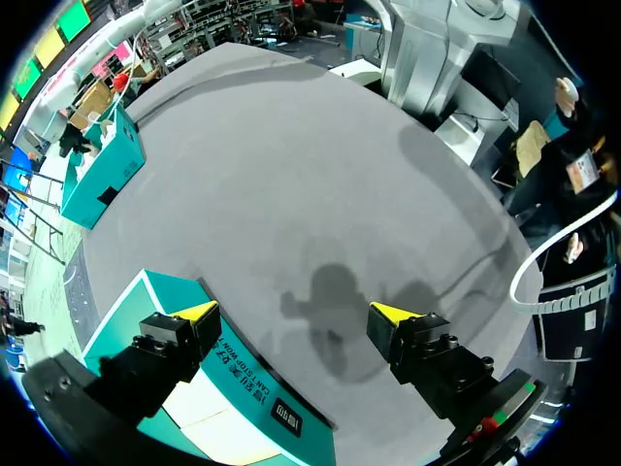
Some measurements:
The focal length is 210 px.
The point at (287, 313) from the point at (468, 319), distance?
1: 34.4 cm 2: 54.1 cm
1
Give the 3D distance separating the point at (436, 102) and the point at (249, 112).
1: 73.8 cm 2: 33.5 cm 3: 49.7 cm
1
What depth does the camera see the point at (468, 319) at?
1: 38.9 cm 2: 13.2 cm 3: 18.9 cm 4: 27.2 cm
4
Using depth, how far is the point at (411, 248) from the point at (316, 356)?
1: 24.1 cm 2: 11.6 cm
1
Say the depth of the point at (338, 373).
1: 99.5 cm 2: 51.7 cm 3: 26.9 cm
3
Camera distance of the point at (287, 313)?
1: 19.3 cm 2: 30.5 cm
2
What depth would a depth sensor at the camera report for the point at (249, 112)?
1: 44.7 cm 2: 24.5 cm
1
